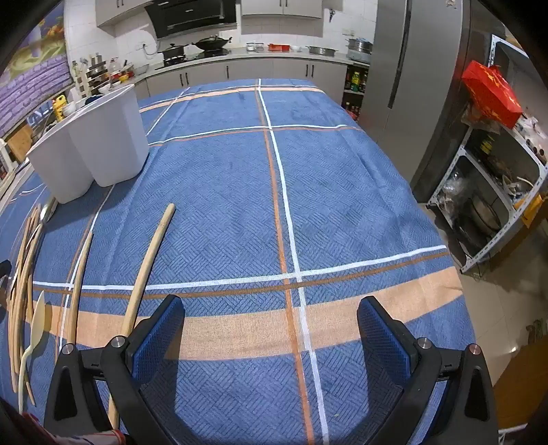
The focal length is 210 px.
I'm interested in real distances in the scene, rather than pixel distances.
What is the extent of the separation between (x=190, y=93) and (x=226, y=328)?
484 millimetres

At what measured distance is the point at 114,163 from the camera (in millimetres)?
157

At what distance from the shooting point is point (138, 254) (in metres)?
0.133

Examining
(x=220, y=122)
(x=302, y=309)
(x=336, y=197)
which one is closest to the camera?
(x=302, y=309)

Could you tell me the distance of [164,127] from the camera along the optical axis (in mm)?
260

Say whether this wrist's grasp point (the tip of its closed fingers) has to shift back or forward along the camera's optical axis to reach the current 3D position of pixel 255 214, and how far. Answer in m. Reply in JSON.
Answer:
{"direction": "forward", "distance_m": 0.025}

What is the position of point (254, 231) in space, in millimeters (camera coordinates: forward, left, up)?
(144, 11, 3)

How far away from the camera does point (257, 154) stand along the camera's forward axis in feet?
0.662

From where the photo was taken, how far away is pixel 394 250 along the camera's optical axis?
133 mm

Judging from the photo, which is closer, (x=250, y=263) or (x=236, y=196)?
(x=250, y=263)

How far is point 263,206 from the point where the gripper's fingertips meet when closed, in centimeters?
6.6

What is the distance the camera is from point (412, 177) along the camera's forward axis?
111.4cm

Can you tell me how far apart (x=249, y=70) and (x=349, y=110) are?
3.858 feet

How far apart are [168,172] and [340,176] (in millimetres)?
167

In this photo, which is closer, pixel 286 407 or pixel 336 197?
pixel 286 407

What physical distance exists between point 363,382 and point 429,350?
0.048 meters

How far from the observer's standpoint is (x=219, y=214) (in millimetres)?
154

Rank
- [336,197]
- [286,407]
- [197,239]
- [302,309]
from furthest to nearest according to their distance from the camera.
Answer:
[336,197] > [197,239] > [302,309] > [286,407]

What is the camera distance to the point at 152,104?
35.7cm

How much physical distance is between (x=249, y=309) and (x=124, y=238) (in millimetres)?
118

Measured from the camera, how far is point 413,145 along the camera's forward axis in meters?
1.026

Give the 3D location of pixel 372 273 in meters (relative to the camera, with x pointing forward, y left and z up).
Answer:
(0.124, -0.066, -0.024)

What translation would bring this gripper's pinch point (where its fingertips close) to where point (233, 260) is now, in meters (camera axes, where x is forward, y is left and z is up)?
(0.002, 0.025, 0.021)

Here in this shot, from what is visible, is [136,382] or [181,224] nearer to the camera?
[136,382]

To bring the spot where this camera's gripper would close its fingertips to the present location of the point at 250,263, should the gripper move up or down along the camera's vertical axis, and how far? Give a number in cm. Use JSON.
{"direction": "up", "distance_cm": 2.0}

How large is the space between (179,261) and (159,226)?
0.035 meters

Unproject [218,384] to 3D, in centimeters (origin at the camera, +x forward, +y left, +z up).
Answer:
(8.7, 2.7, -7.7)
